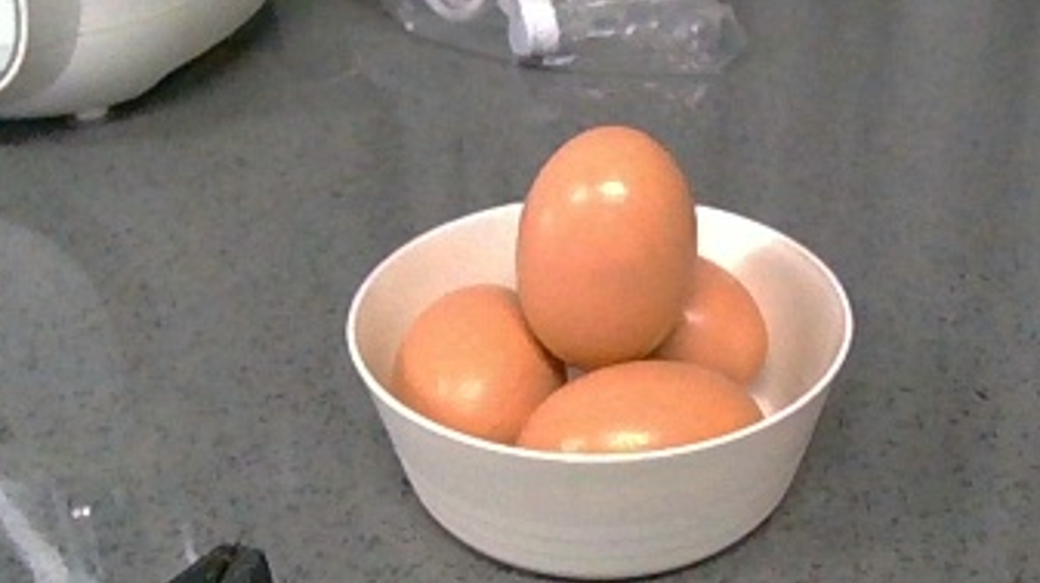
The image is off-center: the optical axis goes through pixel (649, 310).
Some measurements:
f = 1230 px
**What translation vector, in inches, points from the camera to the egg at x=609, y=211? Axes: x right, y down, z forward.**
(-0.4, -0.9, 10.8)

